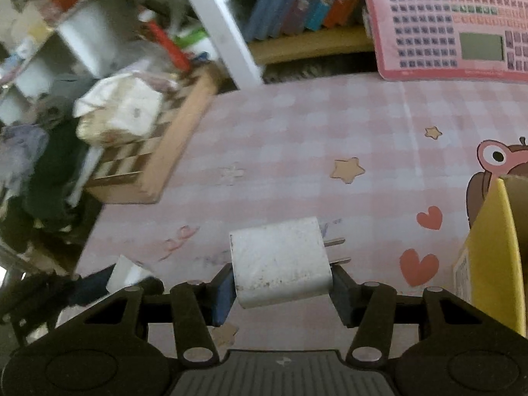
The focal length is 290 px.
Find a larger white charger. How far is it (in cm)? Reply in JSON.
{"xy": [279, 263], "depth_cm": 13.1}
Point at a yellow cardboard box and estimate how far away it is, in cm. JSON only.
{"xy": [523, 215], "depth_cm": 12.2}
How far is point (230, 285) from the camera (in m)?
0.123
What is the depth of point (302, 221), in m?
0.145
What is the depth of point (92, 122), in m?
0.364
